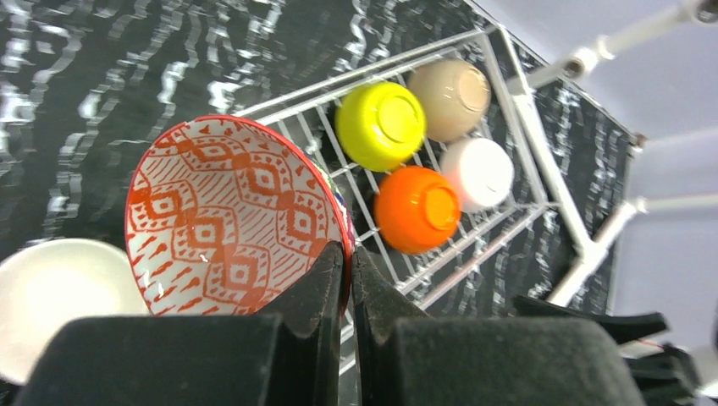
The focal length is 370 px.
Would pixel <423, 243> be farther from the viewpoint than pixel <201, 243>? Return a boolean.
True

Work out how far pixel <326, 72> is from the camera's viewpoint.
Roughly 490 millimeters.

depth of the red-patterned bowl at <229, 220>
Roughly 197 millimeters.

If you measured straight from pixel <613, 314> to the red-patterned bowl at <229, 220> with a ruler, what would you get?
Roughly 873 millimeters.

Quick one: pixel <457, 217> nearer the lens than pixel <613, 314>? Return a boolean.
True

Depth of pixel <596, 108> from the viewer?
Roughly 787 millimeters.

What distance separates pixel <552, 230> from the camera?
Roughly 690 millimeters.

